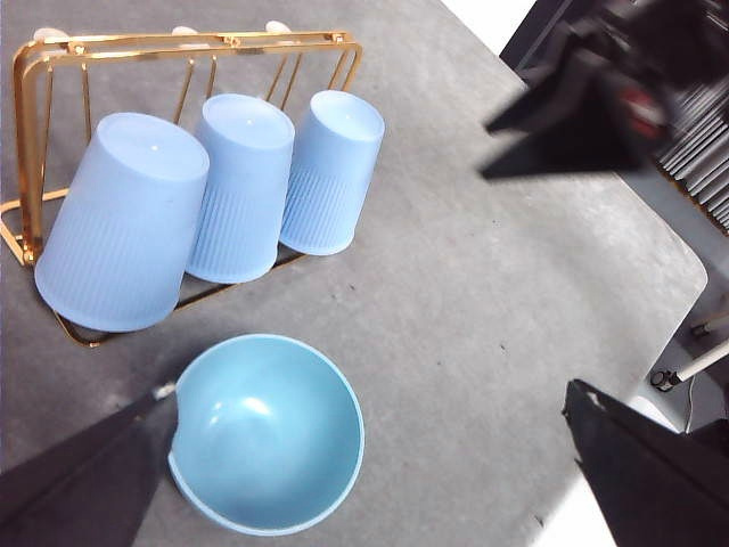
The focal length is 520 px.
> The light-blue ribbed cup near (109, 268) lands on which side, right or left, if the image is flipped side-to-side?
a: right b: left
a
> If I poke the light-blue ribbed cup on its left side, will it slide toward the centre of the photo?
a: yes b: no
a
